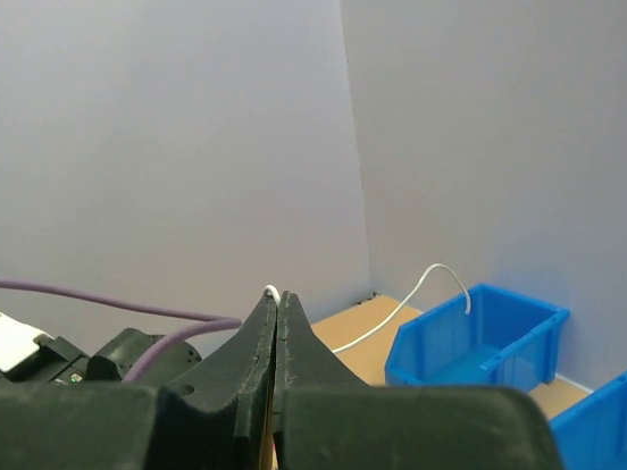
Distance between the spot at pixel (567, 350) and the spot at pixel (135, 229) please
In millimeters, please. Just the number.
718
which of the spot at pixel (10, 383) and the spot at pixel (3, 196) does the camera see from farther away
spot at pixel (3, 196)
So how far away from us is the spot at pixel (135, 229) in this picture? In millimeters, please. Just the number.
759
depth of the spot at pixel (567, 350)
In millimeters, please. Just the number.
684
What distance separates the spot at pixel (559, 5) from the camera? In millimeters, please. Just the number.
560
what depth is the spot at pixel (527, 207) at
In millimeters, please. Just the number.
676
